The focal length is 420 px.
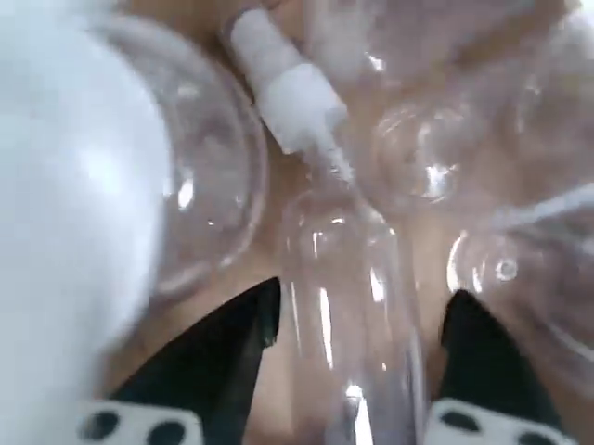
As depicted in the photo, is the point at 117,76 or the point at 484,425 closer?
the point at 484,425

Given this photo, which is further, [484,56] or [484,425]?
[484,56]

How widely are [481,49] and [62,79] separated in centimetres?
14.8

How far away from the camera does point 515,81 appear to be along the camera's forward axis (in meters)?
0.157

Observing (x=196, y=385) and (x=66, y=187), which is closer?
(x=196, y=385)

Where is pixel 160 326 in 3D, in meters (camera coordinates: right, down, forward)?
(-0.054, 0.039, 0.156)

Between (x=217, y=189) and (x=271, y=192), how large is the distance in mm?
20

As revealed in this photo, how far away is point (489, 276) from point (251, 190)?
0.098 meters

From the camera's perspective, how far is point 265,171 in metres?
0.155

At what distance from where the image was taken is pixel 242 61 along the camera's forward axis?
0.465 ft

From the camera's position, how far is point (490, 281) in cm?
16.4

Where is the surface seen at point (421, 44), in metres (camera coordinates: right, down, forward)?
(0.042, -0.065, 0.152)

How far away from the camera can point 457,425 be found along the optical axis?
74 millimetres

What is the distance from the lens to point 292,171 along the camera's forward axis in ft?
0.505

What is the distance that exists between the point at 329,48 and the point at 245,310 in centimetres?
9.6

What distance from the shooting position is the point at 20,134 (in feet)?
0.470

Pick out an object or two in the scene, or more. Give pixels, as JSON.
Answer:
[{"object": "clear bottle", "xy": [339, 298]}]

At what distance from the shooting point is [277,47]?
5.38 inches
